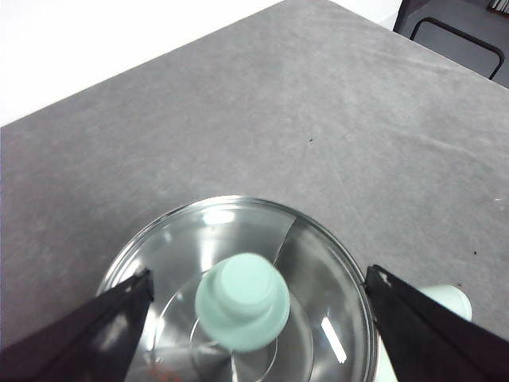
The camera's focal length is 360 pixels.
Q: Fingertips to the matt mint-green knob, what's the distance?
(A) 1.4 centimeters
(B) 2.7 centimeters
(C) 5.3 centimeters
(D) 0.7 centimeters
A: C
Q: what's the side-to-side gap from the fingers to the lid located at (205, 232)
(A) 3.8 centimeters to the right
(B) 3.8 centimeters to the left
A: B
Q: Approach-axis distance from fingertips to the lid located at (205, 232), please.
(A) 11.2 centimeters
(B) 6.5 centimeters
A: A
